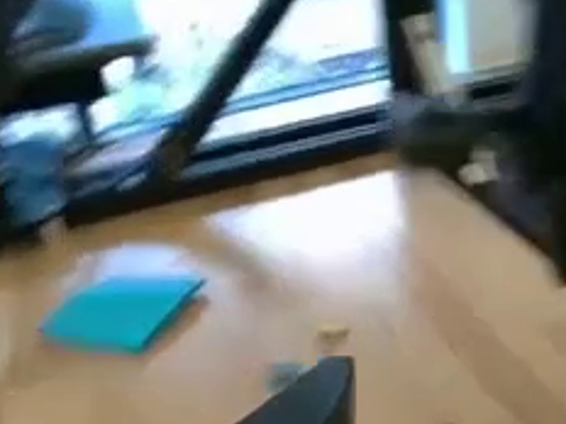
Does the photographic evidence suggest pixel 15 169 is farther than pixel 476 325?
Yes

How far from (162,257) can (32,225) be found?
0.115 meters

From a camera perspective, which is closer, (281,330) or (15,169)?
(281,330)

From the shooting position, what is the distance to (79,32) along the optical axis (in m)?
0.944

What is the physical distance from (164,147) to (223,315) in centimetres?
20.3

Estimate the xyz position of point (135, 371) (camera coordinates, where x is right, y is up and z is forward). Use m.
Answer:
(-0.082, -0.091, 0.460)

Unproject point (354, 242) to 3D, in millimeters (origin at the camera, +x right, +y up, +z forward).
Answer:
(52, -22, 556)

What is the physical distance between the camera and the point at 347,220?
59.1 centimetres

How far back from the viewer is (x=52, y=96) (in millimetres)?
889

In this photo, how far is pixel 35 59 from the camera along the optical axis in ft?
2.862

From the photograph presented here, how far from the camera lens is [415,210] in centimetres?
58.7

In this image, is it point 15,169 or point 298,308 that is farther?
point 15,169

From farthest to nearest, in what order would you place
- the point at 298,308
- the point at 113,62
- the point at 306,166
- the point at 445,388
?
the point at 113,62, the point at 306,166, the point at 298,308, the point at 445,388

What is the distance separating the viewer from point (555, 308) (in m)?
0.445

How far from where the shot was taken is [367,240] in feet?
1.829

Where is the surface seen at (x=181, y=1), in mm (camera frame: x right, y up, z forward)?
(-382, 827, 3256)

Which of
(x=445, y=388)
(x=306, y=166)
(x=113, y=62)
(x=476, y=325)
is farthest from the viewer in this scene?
(x=113, y=62)

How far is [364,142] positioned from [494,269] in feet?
0.750

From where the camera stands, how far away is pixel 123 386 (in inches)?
17.63

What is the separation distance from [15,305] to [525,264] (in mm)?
338

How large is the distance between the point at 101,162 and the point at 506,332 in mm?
400

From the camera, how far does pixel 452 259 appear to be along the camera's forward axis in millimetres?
514

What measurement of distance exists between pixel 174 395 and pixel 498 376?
17.3 cm
